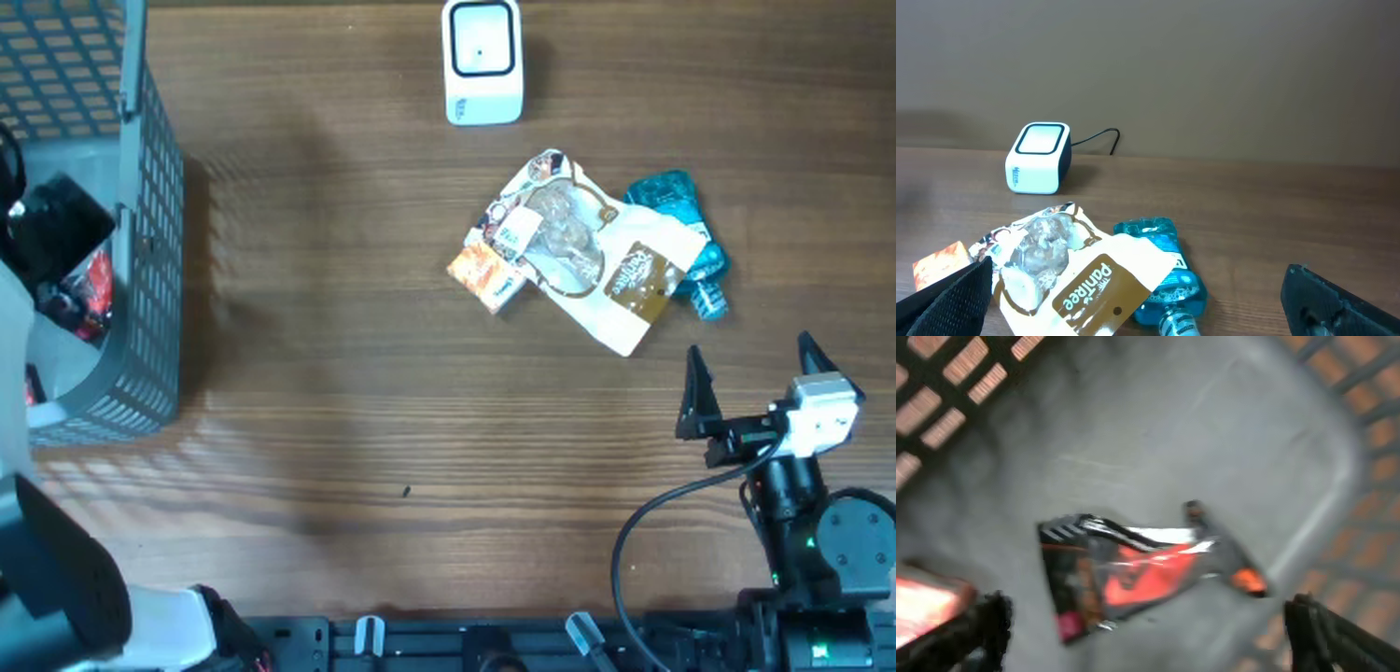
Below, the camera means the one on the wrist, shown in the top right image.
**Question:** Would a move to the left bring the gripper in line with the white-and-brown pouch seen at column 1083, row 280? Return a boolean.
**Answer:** true

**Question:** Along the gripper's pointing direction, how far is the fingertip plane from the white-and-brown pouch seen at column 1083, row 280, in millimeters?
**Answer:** 145

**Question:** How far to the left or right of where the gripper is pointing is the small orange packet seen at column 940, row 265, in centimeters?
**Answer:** left: 19.9

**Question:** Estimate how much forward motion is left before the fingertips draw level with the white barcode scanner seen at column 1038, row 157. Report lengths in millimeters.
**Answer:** 375

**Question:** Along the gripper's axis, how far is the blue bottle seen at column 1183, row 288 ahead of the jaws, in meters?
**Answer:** 0.136

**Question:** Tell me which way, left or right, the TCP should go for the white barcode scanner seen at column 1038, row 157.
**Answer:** left

